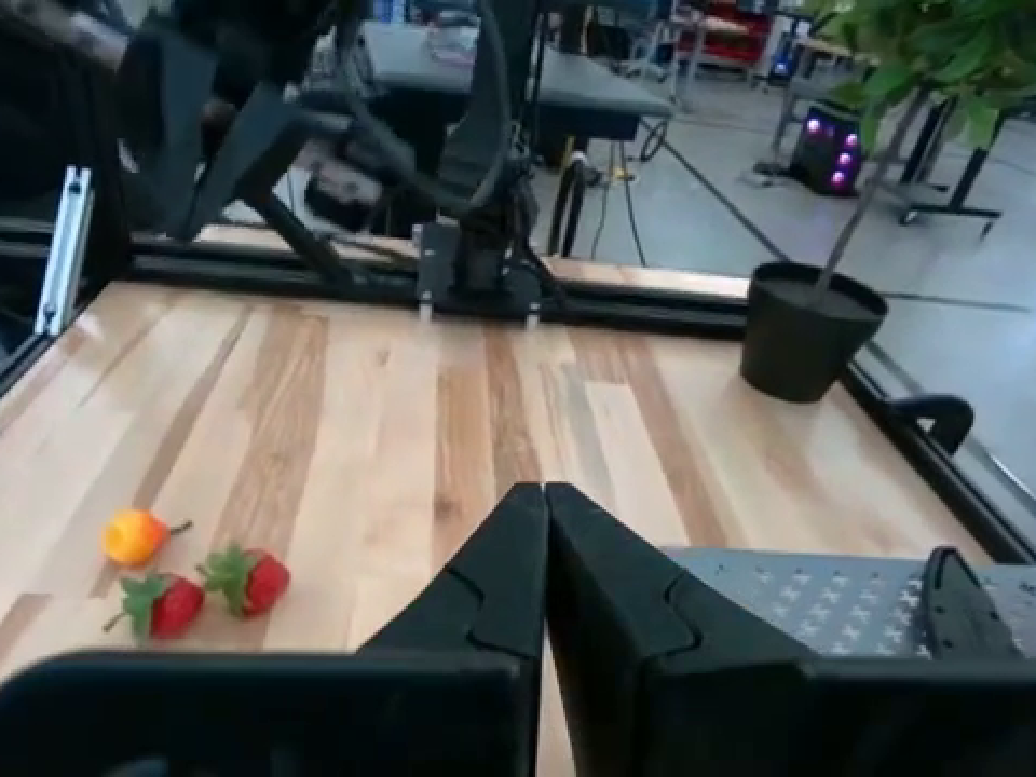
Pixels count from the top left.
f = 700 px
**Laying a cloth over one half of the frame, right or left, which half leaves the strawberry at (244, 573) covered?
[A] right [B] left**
B

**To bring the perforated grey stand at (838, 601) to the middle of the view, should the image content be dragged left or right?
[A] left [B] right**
A

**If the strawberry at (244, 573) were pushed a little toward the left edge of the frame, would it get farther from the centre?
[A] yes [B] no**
A

